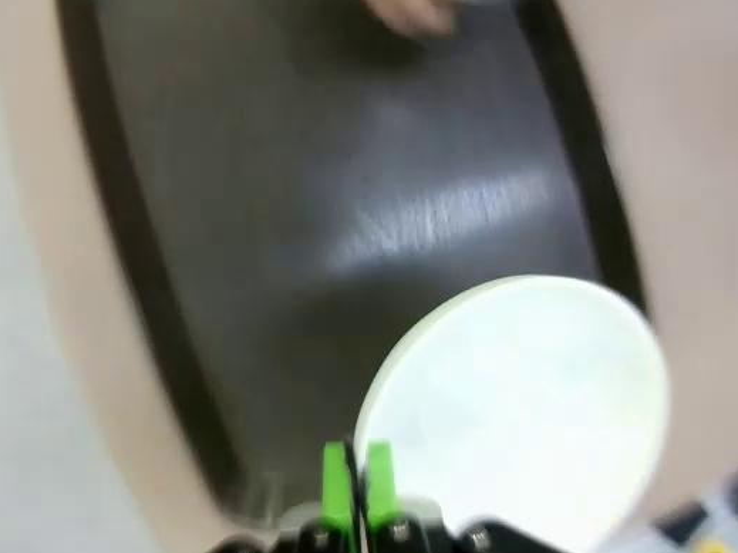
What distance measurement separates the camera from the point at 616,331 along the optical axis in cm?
15.4

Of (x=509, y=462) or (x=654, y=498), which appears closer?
(x=509, y=462)

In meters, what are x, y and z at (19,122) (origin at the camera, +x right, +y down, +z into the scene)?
(-0.217, -0.098, 0.261)

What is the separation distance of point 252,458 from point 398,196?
18.2cm

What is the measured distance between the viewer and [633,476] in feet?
0.524

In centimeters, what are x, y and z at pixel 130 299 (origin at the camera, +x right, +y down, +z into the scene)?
(-14.2, 1.4, 28.4)

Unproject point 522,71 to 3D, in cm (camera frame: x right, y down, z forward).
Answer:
(9.6, -12.4, 29.0)

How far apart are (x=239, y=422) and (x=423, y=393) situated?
0.601ft

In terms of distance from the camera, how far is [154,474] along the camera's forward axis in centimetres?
29.7

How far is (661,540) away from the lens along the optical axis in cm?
51.6

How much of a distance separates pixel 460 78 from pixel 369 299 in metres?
0.141

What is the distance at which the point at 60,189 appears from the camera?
270 mm

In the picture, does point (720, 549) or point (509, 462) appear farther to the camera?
point (720, 549)

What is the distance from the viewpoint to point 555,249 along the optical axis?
0.305 m

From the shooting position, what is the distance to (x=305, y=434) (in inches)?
11.93

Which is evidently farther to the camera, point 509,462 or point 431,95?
point 431,95

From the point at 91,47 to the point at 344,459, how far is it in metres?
0.274

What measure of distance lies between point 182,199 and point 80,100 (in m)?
0.087

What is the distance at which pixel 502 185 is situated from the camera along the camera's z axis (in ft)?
0.978

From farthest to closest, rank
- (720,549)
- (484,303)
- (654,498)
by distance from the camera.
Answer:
1. (720,549)
2. (654,498)
3. (484,303)

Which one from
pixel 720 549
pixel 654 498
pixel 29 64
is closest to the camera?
pixel 29 64

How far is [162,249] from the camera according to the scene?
280 mm

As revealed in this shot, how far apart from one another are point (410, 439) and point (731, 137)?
0.406 meters
